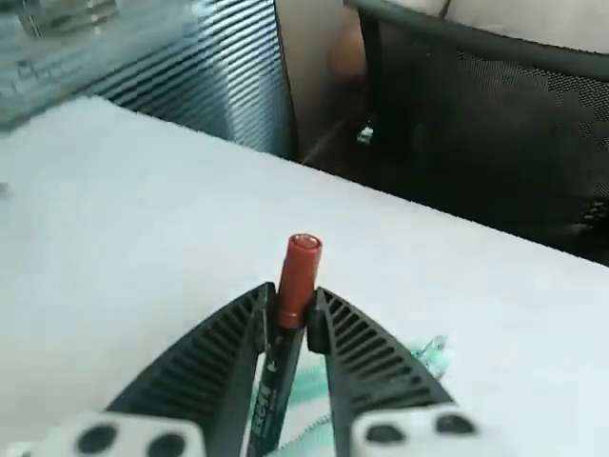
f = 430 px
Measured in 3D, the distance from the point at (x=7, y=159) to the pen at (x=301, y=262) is 61 cm.
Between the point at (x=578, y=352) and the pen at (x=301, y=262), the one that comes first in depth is the pen at (x=301, y=262).
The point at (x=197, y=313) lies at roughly 41 cm from the camera.
